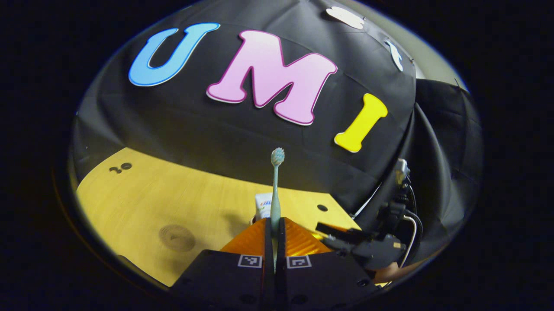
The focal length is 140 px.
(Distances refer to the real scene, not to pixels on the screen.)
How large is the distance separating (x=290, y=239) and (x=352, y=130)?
0.571 metres

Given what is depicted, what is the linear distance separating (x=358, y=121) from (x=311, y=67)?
32.2 centimetres

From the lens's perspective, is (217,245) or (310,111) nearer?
(217,245)

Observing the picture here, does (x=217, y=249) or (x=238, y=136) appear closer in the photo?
(x=217, y=249)

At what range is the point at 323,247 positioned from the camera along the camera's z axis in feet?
0.253

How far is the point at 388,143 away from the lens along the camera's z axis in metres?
0.592

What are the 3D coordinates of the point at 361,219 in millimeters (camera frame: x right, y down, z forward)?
(556, 448, 705)

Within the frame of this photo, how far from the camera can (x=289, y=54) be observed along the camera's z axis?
320 mm

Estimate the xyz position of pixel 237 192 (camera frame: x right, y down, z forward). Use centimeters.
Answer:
(-13.8, 13.6, 47.1)

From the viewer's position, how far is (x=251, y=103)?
0.395 meters

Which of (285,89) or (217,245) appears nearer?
(217,245)

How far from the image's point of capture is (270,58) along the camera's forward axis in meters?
0.316

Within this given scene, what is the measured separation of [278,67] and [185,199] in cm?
53.7

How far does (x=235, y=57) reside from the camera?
28.8 centimetres

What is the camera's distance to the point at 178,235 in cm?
20.8

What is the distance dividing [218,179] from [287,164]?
0.283 metres

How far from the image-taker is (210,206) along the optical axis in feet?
1.156

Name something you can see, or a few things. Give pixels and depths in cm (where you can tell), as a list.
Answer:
- upright toothbrush (275, 190)
- counter (172, 198): 30.5 cm
